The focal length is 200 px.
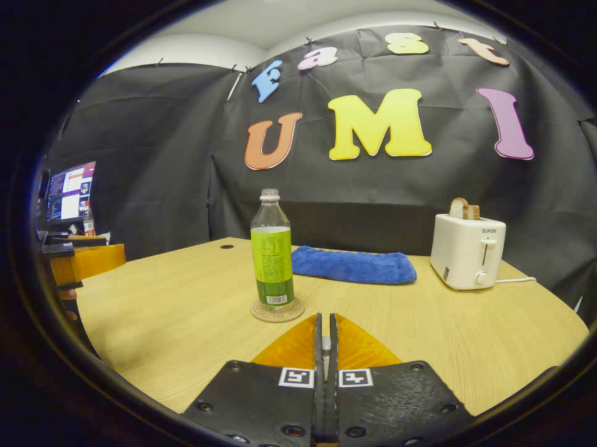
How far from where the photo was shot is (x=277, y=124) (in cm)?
83.5

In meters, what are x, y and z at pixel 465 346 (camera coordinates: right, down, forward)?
(0.205, 0.183, 0.134)

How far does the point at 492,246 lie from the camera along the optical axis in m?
0.236

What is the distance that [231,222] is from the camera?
1.005m

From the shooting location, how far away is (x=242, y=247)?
0.737 m

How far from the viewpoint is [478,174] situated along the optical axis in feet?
1.245

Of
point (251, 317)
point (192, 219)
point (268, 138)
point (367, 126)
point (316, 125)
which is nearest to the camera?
point (251, 317)

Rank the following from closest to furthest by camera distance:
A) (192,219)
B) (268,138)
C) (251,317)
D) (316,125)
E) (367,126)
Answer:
1. (251,317)
2. (367,126)
3. (316,125)
4. (268,138)
5. (192,219)

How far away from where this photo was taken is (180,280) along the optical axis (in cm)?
40.9

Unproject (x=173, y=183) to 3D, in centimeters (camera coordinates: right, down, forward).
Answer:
(-69.1, -24.7, 90.8)

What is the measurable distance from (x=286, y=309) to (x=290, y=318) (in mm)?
22

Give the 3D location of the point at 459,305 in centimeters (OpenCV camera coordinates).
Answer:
(27.8, 16.7, 23.3)

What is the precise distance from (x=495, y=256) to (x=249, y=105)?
4.385 ft

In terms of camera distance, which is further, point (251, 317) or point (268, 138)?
point (268, 138)

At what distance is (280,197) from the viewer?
802 mm

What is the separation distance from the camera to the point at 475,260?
259 mm

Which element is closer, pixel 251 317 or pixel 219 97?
pixel 251 317

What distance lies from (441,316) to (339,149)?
660 millimetres

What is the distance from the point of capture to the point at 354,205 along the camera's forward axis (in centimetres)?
63.5

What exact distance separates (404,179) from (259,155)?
2.161ft

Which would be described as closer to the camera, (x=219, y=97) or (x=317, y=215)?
(x=317, y=215)

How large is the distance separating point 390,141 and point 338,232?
40.1 centimetres

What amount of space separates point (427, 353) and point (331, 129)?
795mm
